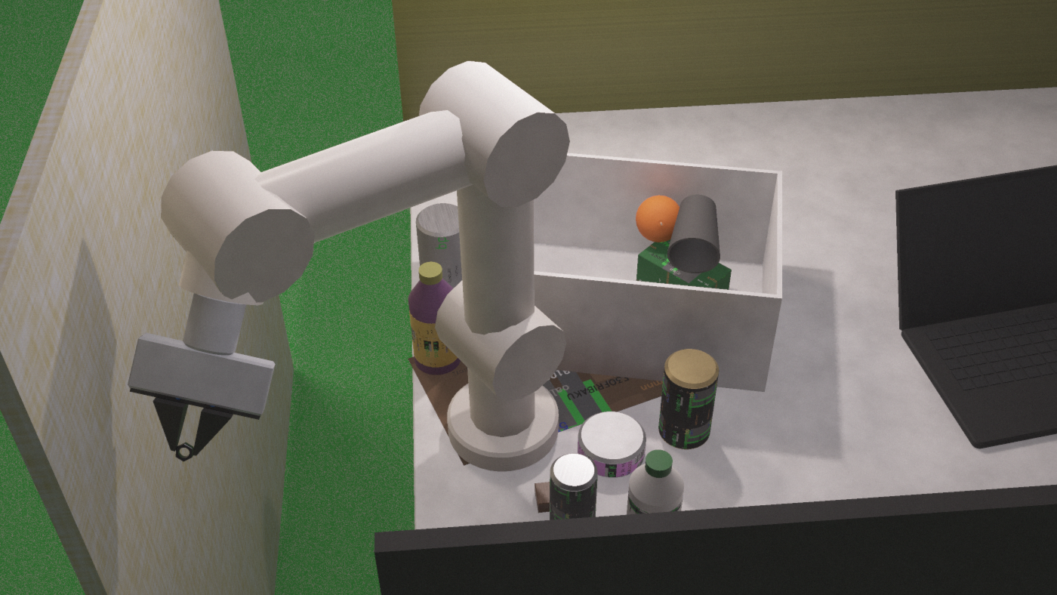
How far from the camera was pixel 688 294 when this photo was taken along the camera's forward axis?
150.4 cm

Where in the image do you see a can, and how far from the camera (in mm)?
(440, 240), 1679 mm

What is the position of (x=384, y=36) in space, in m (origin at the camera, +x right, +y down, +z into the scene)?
(-0.407, -0.739, 3.421)

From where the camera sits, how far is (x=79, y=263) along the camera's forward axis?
3.717ft

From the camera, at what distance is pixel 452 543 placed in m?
0.99

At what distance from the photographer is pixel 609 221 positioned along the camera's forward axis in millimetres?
1772

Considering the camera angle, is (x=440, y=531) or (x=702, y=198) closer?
(x=440, y=531)

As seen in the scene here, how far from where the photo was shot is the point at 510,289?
133.5 centimetres

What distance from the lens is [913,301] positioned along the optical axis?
1660 millimetres

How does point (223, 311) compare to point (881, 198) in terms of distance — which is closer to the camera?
point (223, 311)

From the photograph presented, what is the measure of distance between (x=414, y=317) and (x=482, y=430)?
177 millimetres

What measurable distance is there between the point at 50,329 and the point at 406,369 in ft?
4.74

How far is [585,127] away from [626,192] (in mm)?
345

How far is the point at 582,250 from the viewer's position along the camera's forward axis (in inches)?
71.19

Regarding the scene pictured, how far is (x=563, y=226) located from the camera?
179.2 cm

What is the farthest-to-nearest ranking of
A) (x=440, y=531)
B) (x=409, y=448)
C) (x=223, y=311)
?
(x=409, y=448) > (x=223, y=311) > (x=440, y=531)

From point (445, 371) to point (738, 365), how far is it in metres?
0.39

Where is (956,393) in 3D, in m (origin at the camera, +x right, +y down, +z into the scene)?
(0.559, 0.126, 1.581)
